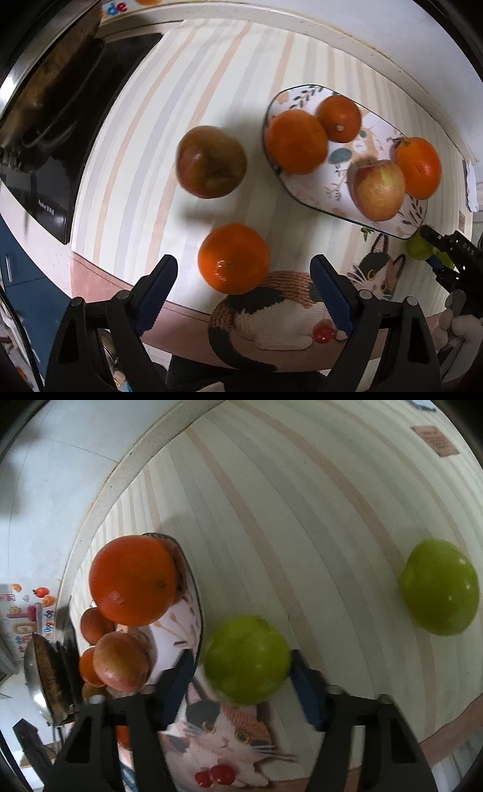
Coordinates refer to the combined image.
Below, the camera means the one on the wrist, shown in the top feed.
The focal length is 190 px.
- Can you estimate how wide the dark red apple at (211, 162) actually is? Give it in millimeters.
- I'd say 61 millimeters.
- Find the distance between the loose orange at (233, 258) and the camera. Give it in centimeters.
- Around 14.2 centimeters.
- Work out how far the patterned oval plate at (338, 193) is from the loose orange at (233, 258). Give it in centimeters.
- About 13.9 centimeters, straight-line.
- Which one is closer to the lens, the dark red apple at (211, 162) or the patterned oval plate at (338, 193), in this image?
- The dark red apple is in front.
